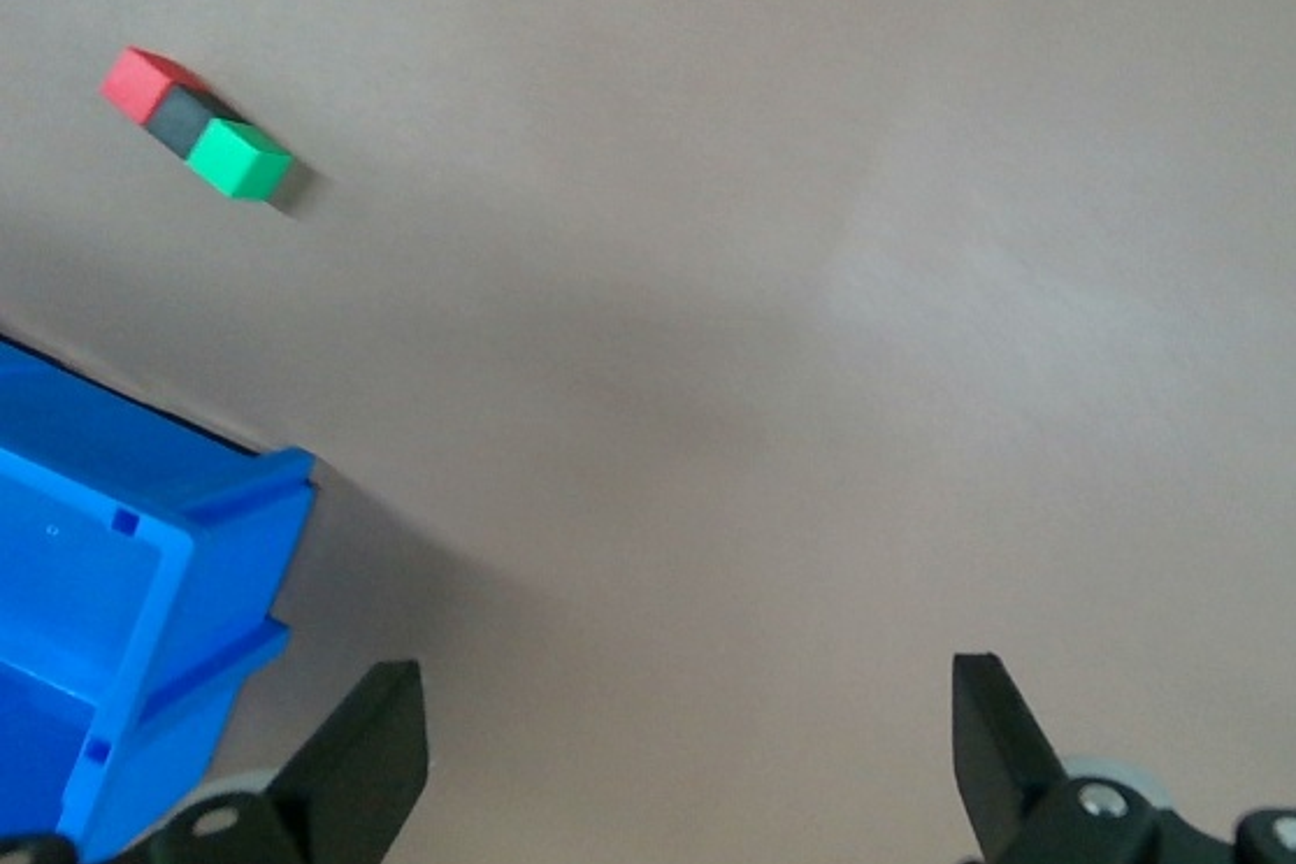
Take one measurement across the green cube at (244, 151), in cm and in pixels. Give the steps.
Real size ~ 4.5 cm
Edge pixels: (220, 188), (259, 130)
Size in pixels = sqrt((259 - 220)**2 + (188 - 130)**2) = 70 px
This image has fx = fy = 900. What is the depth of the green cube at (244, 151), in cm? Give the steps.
Depth = focal length * real size / size in pixels = 900 * 4.5 / 70 = 57.9 cm
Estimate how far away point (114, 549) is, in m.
0.591
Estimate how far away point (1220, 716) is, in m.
0.537
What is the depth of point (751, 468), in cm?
55.6
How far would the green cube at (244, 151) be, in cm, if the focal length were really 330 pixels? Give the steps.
Depth = focal length * real size / size in pixels = 330 * 4.5 / 70 = 21.2 cm
